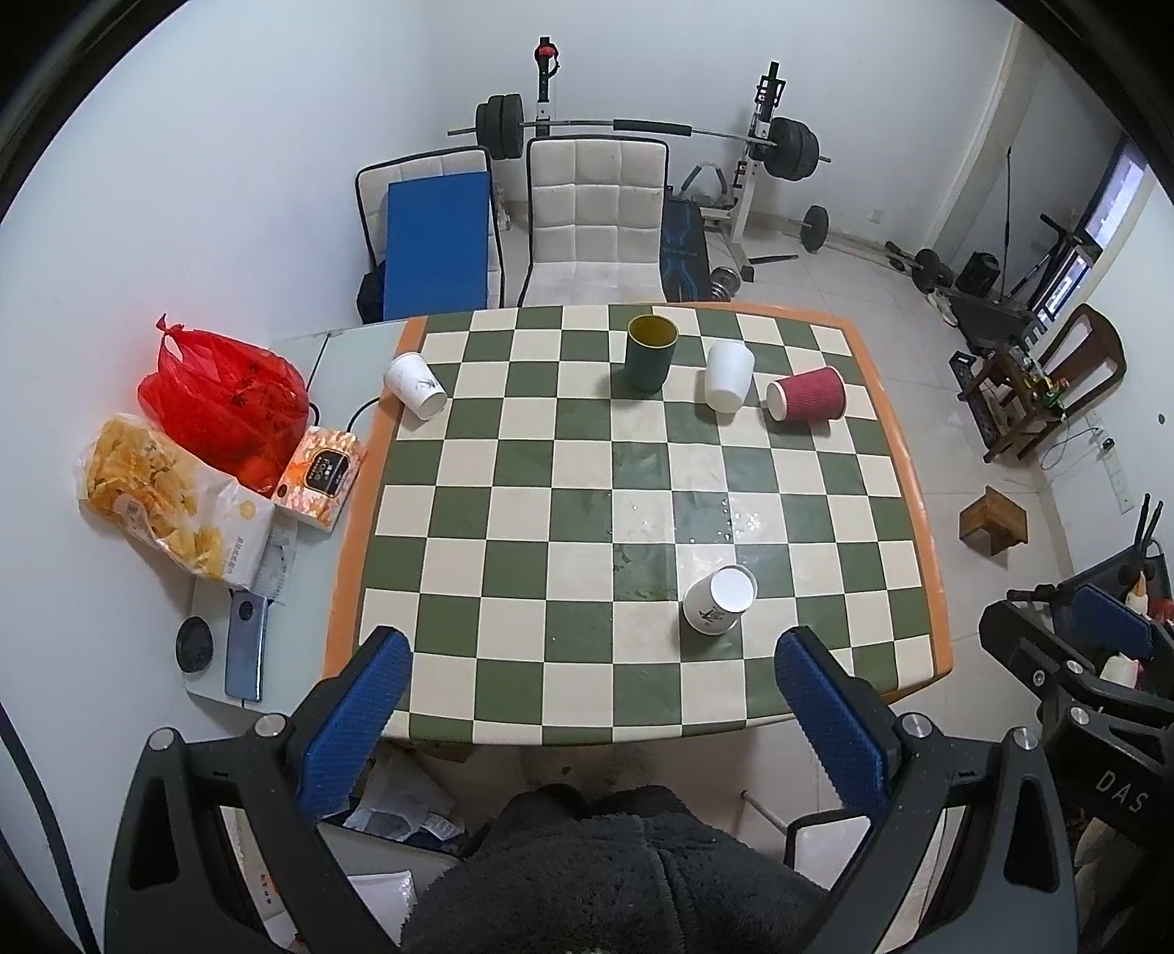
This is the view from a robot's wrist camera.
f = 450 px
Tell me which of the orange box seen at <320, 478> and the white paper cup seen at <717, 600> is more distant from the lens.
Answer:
It would be the orange box.
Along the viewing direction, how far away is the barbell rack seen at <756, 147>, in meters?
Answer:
The camera is 1.52 meters from the barbell rack seen at <756, 147>.
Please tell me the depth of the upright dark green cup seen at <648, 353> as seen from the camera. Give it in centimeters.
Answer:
Maybe 58 centimeters.
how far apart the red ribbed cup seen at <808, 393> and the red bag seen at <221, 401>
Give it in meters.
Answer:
~0.83 meters
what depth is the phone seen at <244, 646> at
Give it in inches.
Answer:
Somewhere near 18 inches.
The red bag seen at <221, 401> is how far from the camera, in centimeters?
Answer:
Estimated at 44 centimeters.
